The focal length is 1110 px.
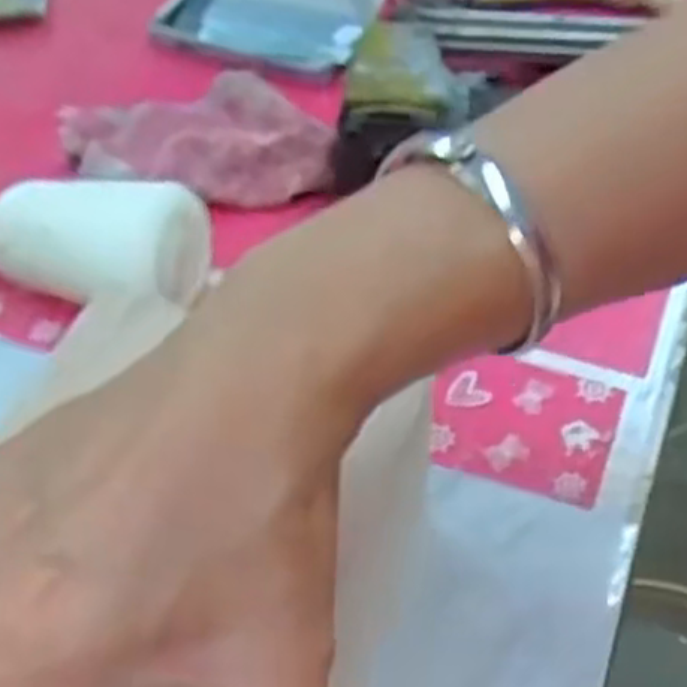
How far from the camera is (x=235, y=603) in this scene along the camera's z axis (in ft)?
0.83

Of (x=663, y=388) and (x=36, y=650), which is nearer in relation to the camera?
(x=36, y=650)

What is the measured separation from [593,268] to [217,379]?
10.5cm

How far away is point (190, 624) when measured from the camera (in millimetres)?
253

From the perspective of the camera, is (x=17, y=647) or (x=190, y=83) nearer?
(x=17, y=647)

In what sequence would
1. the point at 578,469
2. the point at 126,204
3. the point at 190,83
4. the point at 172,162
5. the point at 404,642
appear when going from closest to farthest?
the point at 404,642
the point at 578,469
the point at 126,204
the point at 172,162
the point at 190,83

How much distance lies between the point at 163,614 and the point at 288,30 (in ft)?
1.72

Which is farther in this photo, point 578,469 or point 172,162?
point 172,162

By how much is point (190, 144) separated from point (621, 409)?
0.867ft

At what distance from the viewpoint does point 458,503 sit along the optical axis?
452 millimetres

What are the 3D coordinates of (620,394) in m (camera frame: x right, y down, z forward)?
(0.127, 0.023, 0.501)

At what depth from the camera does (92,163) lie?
23.77 inches

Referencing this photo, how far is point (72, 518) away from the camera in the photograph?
250 millimetres

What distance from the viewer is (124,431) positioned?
254 millimetres

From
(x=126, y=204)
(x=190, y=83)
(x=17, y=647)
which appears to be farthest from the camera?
(x=190, y=83)

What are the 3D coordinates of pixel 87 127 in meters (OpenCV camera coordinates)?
(-0.141, -0.119, 0.620)

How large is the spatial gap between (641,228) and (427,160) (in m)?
0.06

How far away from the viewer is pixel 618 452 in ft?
1.54

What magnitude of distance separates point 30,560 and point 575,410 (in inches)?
11.67

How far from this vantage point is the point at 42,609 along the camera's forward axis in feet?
0.80

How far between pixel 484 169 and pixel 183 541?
0.11m

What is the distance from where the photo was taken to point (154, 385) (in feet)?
0.84

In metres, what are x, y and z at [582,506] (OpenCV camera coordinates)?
(0.099, 0.067, 0.452)
